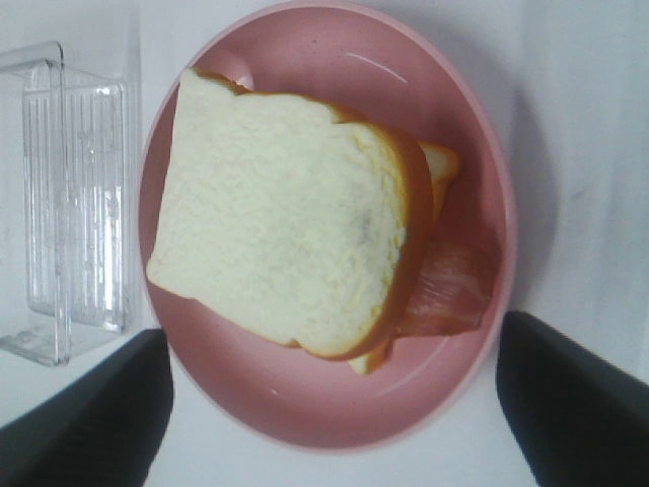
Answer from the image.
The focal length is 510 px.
point (4,211) range from camera	16.1 inches
distance camera to point (58,176)	14.5 inches
depth reading for point (454,405)	9.2 inches
point (135,153) camera distance	13.0 inches
point (323,384) camera distance	10.1 inches
